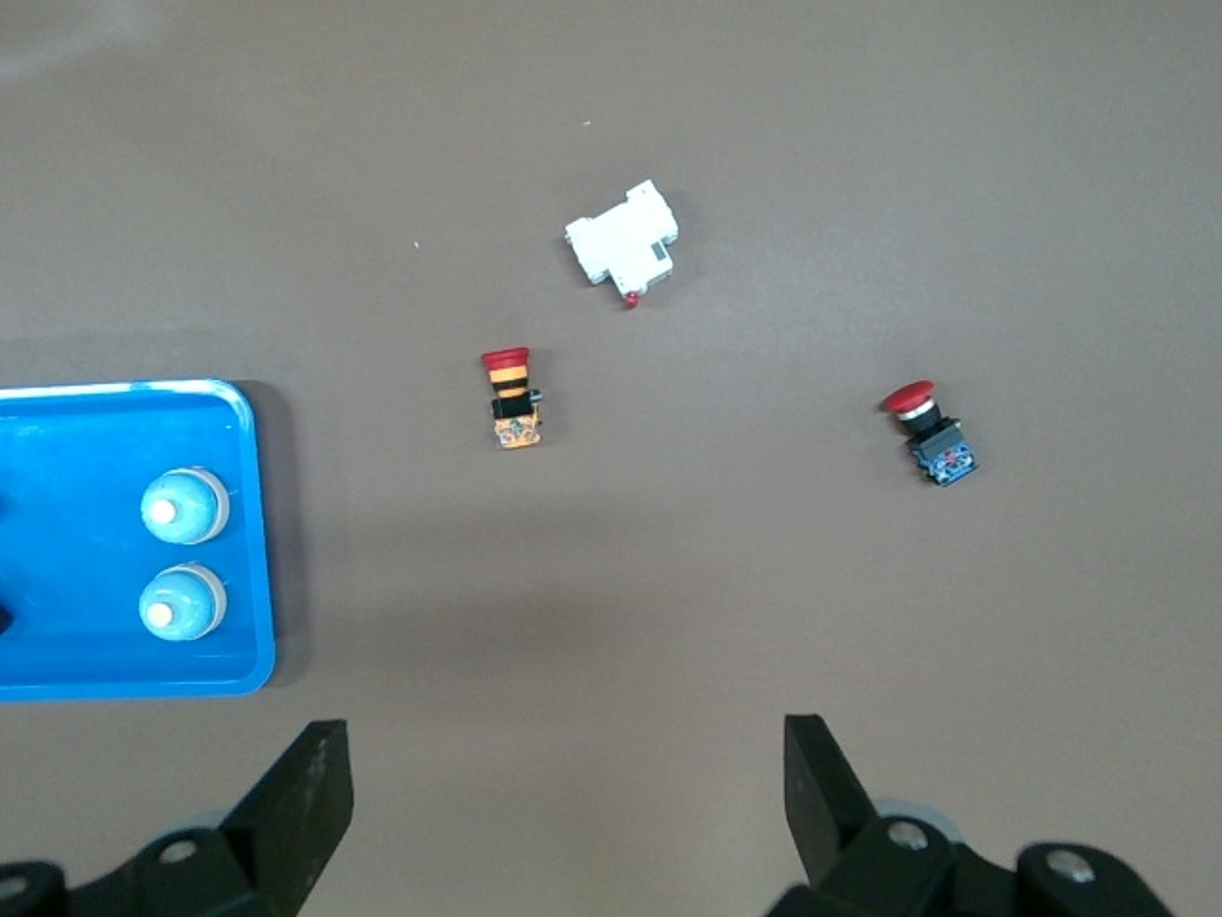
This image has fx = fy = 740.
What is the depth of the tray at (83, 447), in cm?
62.2
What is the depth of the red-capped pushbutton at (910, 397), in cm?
53.1
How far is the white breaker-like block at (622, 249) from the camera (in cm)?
55.3
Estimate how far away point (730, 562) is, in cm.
60.7
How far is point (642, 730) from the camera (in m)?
0.625
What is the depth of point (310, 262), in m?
0.603
